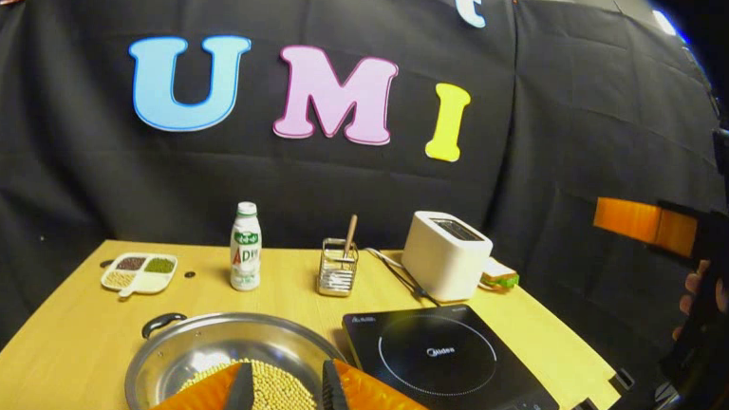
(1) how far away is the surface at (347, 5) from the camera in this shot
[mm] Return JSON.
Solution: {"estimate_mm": 742}
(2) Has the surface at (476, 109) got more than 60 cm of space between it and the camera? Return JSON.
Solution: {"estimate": true}
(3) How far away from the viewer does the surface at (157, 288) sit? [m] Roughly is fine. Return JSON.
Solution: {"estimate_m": 0.48}
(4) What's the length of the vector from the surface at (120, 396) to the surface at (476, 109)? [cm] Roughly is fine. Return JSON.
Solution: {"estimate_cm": 129}
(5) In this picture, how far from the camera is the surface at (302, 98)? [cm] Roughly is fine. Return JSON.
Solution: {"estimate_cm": 79}
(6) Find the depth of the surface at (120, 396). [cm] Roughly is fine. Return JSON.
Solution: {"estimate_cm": 23}
